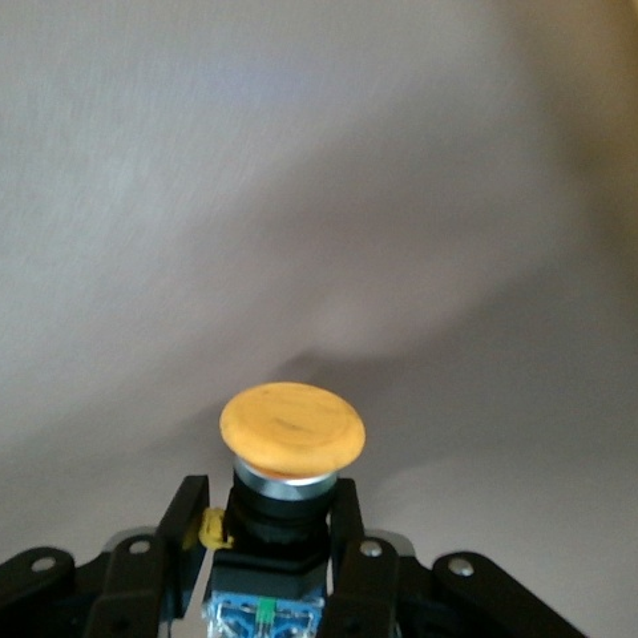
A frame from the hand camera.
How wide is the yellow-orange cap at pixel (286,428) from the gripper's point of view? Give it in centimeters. Approx. 3.8 centimeters
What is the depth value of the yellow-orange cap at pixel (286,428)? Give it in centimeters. Approx. 13.4 centimeters
